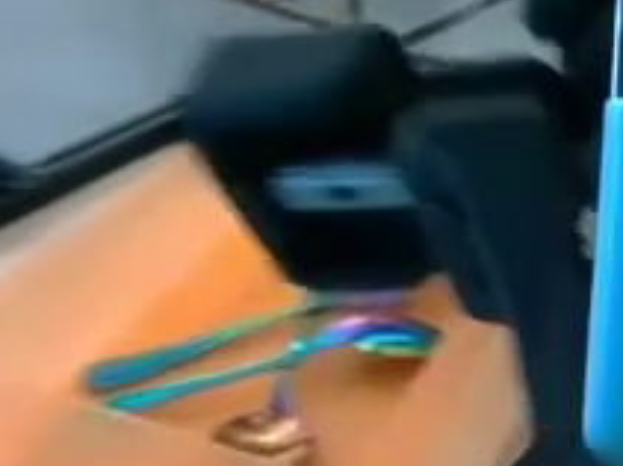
How much deeper does the spot at (193, 28) sit in the image than the spot at (199, 317)? Measure in m.
2.90 metres
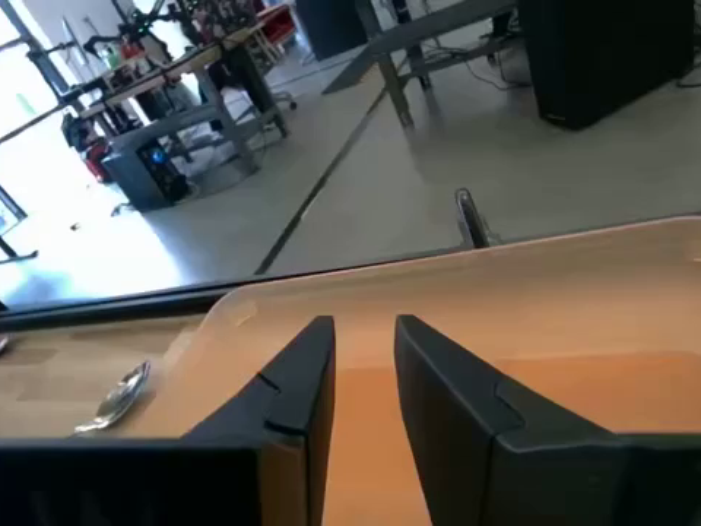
How much deeper does the spot at (637, 34) sit in the image than the spot at (21, 401)? Measure in m.
1.68 metres
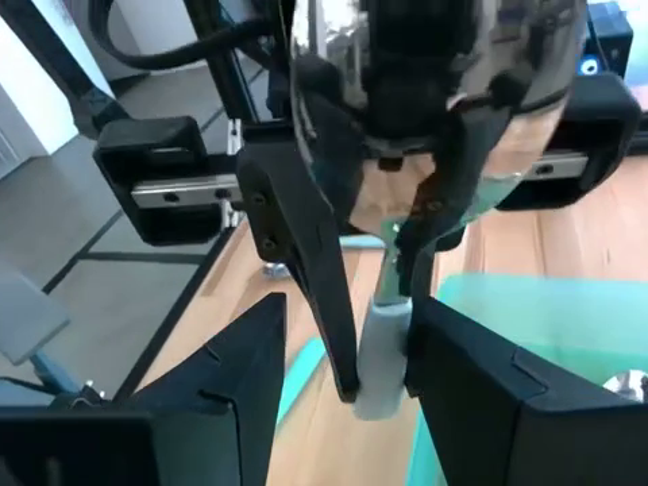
How much deeper does the spot at (297, 153) sit in the image than the spot at (521, 49)? Measure in m.
0.07 metres
